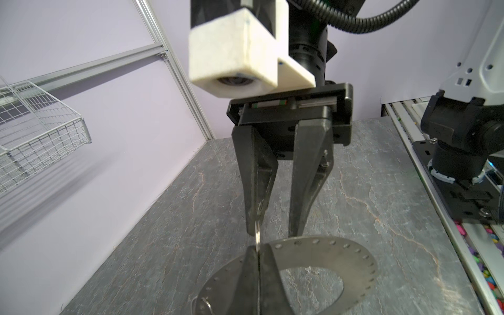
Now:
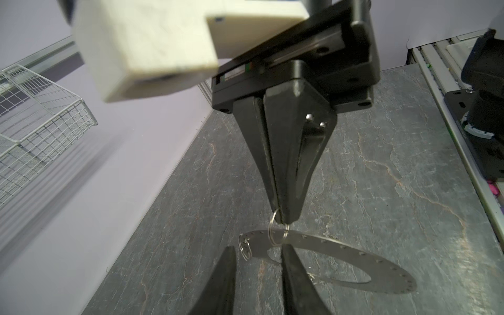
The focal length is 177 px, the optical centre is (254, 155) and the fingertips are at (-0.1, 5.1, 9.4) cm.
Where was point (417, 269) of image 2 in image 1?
[397, 309]
